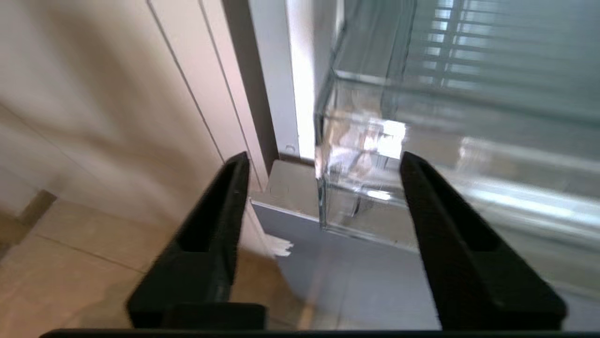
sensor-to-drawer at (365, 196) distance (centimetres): 32
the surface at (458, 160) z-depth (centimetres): 29
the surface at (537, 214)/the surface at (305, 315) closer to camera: surface at (537, 214)
